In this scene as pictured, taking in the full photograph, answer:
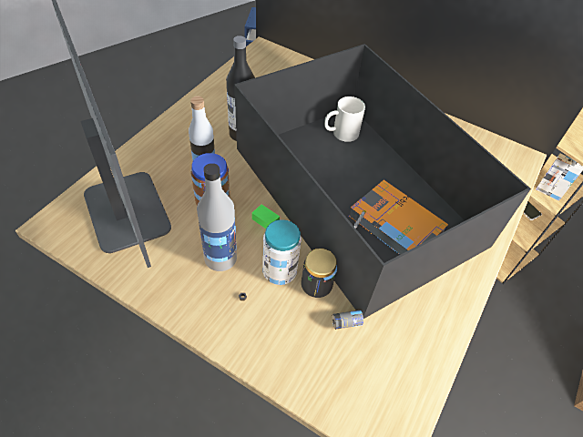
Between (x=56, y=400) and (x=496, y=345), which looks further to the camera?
(x=496, y=345)

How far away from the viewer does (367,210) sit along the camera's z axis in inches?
47.54

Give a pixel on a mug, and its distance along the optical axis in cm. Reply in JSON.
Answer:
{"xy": [347, 121], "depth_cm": 134.9}

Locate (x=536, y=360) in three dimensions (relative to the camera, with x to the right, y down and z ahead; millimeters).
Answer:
(1015, 590, 2009)

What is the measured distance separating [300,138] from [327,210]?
1.481ft

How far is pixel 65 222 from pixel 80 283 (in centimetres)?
103.1

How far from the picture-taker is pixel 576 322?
6.986 ft

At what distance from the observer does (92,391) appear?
1.829 m

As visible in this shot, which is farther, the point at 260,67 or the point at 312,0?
the point at 260,67

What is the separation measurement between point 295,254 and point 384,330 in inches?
10.12

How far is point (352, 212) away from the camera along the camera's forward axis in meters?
1.218

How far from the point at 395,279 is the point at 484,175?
0.357 m

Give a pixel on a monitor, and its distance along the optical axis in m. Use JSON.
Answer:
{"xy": [138, 184], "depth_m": 1.253}

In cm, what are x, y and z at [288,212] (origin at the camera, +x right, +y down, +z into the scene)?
(-0.8, -1.5, 120.9)

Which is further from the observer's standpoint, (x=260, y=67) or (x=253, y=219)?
(x=260, y=67)

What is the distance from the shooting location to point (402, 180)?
4.348ft

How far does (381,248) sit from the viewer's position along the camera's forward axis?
3.876 ft

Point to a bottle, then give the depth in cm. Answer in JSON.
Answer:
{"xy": [200, 130], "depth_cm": 117.5}

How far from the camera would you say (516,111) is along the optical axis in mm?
1390

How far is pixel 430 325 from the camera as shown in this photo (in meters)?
1.067
